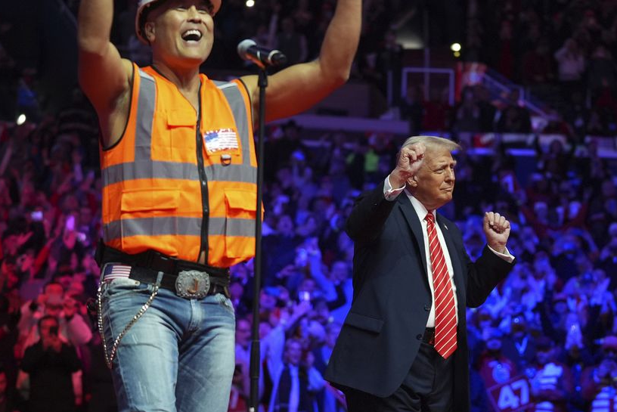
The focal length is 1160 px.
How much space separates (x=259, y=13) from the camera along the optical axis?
61.0 ft

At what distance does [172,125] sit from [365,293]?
1494 mm

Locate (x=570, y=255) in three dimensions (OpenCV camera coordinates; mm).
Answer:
(3077, 586, 13672)

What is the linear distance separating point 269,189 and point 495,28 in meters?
8.23

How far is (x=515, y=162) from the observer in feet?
55.8

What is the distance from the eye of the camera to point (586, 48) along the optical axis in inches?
813

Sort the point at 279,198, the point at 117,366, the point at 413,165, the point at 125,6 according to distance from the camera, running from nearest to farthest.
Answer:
the point at 117,366
the point at 413,165
the point at 279,198
the point at 125,6

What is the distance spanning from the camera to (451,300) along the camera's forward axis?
5.24m

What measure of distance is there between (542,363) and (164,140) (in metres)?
7.83

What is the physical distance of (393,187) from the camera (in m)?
4.83

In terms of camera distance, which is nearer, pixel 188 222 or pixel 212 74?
pixel 188 222

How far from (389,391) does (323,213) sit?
8.81 metres

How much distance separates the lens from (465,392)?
5.26m

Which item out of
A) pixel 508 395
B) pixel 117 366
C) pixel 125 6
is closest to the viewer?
pixel 117 366

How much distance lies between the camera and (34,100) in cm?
1683

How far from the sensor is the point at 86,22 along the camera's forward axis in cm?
379

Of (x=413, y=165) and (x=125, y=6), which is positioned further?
(x=125, y=6)

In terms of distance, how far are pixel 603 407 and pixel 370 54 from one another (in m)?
10.1

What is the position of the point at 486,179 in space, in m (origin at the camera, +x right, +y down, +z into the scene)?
(2.43, -0.36, 15.89)

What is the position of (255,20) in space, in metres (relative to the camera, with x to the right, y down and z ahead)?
(-0.85, -2.97, 18.46)

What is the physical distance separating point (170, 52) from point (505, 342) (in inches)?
312

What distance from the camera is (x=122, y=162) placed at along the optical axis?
13.3ft

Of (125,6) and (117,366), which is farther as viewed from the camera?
(125,6)
